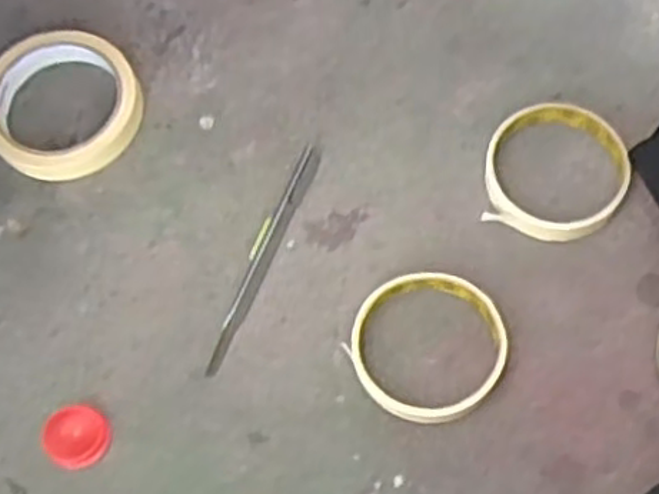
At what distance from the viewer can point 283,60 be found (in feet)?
1.92

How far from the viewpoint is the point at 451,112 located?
1.858 ft

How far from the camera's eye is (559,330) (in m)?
0.50

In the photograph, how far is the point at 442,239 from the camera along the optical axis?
530 mm

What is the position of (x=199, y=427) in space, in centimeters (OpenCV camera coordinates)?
(-7.2, 10.1, 49.8)

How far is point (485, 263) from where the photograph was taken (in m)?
0.52

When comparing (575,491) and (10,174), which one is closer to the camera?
(575,491)

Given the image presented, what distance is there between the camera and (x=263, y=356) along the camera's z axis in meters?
0.51

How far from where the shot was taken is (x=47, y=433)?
49.4cm

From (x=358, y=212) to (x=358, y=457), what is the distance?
14.7cm

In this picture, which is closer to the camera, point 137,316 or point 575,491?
point 575,491

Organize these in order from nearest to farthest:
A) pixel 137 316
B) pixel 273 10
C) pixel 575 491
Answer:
pixel 575 491 < pixel 137 316 < pixel 273 10

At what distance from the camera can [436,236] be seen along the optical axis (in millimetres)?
532

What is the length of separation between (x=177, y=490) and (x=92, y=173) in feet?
0.68

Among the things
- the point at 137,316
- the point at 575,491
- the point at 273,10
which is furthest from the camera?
the point at 273,10

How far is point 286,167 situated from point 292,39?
3.78 inches

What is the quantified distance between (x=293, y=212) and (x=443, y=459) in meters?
0.17

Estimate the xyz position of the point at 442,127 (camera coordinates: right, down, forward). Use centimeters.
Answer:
(7.1, -7.5, 55.9)

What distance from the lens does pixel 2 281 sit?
21.51 inches

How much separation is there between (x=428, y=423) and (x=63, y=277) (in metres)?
0.24

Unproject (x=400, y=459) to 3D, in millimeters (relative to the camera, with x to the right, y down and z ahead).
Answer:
(39, 116, 482)

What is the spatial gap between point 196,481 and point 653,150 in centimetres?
31.4

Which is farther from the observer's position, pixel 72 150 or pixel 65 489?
pixel 72 150
